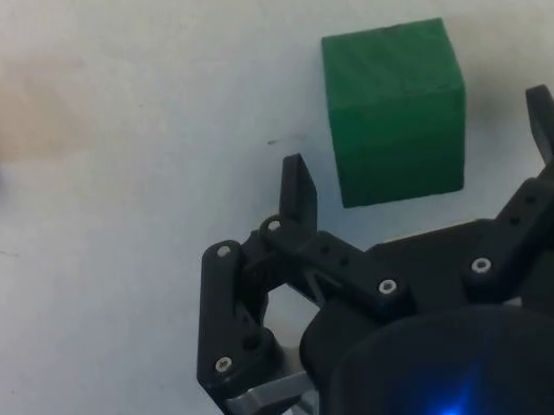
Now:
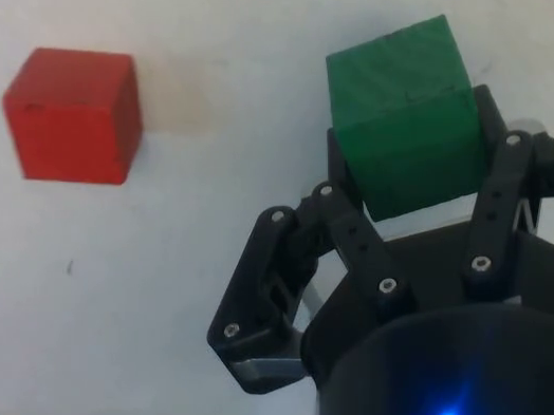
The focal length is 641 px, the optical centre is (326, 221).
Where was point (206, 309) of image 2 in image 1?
[127, 358]
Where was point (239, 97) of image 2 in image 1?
[108, 105]
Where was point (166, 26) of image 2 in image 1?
out of view
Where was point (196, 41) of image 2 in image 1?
[34, 38]
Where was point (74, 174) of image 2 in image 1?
out of view
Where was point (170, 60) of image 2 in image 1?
[7, 66]
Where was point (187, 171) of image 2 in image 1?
[64, 202]
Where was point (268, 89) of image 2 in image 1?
[142, 91]
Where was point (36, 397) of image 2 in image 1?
out of view
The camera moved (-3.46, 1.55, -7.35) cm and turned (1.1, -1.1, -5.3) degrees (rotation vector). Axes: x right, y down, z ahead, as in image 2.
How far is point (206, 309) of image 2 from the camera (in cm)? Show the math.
Match in image 1: (127, 358)
Lens distortion: small
Corrected for the turn = (127, 358) rotated by (-1.1, 1.1, 5.3) degrees = (127, 352)
Parallax in x = 127 - 206 = -79 px
Pixels from centre = 127 - 326 = -199 px
Depth = (focal length * move right - pixels from centre * move ahead) / parallax = (641 * (-3.46) - (-199) * (-7.35)) / (-79) = (-2217.86 - 1462.65) / (-79) = -3680.51 / (-79) = 46.6 cm
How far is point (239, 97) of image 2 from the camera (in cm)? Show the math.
Match in image 1: (108, 105)
Lens distortion: small
Corrected for the turn = (108, 105) rotated by (-1.1, 1.1, 5.3) degrees = (133, 99)
Parallax in x = 133 - 239 = -106 px
Pixels from centre = 133 - 326 = -193 px
Depth = (focal length * move right - pixels from centre * move ahead) / parallax = (641 * (-3.46) - (-193) * (-7.35)) / (-106) = (-2217.86 - 1418.55) / (-106) = -3636.41 / (-106) = 34.3 cm
